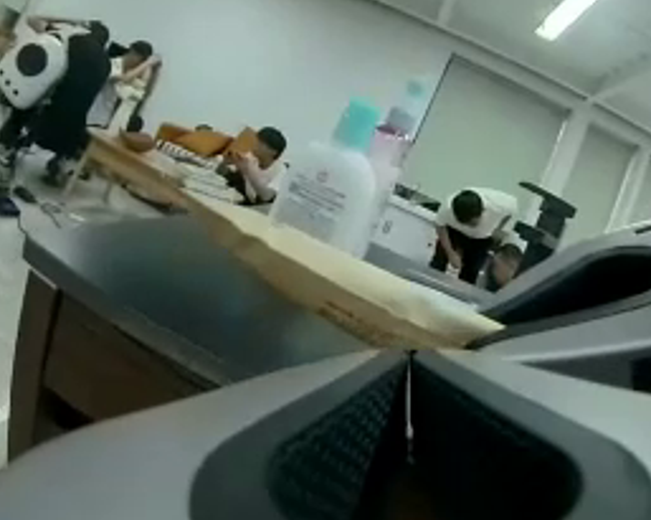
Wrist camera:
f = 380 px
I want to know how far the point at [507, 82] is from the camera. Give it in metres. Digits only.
3.53
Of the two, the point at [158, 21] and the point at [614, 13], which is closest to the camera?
point at [614, 13]
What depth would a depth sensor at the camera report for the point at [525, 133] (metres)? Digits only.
3.63
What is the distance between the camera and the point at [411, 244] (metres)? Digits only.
3.51
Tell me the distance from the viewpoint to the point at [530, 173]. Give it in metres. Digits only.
3.73
